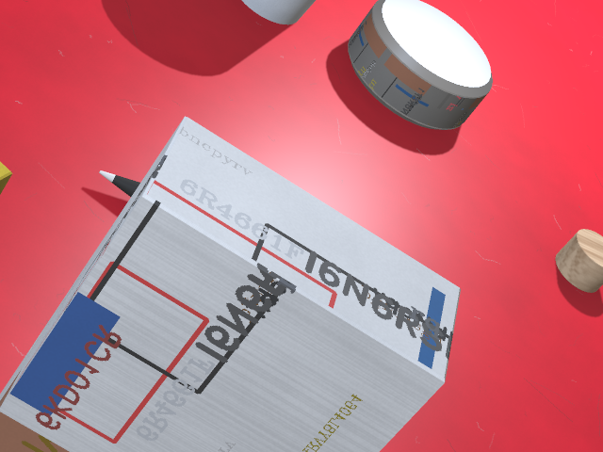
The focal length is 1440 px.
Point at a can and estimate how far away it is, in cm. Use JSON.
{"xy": [419, 63], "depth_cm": 81.2}
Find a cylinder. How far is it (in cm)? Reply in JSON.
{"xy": [582, 261], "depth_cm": 79.7}
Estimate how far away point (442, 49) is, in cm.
84.0
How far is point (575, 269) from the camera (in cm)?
80.1
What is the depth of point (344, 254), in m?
0.38
